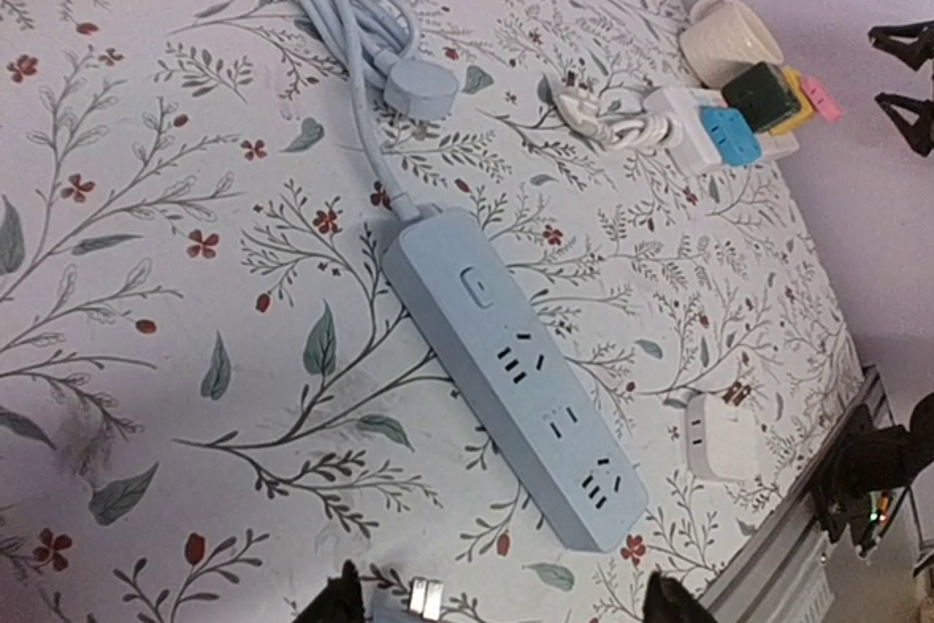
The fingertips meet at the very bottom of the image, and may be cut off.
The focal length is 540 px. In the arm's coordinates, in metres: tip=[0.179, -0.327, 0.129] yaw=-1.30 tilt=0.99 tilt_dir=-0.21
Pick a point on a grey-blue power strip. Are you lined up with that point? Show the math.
Grey-blue power strip: at (463, 298)
Going straight down, the gripper lands at: (321, 565)
Error right in the picture ≈ 0.044 m
Error up in the picture ≈ 0.112 m
Picture right, in the arm's axes = (cos(yaw), sin(yaw)) = (cos(-1.30), sin(-1.30)) = (0.267, -0.964)
Picture up, in the arm's axes = (-sin(yaw), cos(yaw)) = (0.964, 0.267)
Move = error right · picture right + error up · picture up = 0.044 · (0.267, -0.964) + 0.112 · (0.964, 0.267) = (0.120, -0.013) m
Target = tip + move = (0.179, -0.327) + (0.120, -0.013) = (0.299, -0.340) m
Distance to move = √(0.120² + (-0.013)²) = 0.121 m
Lined up (within 0.02 m)? 0.121 ≥ 0.02, so no
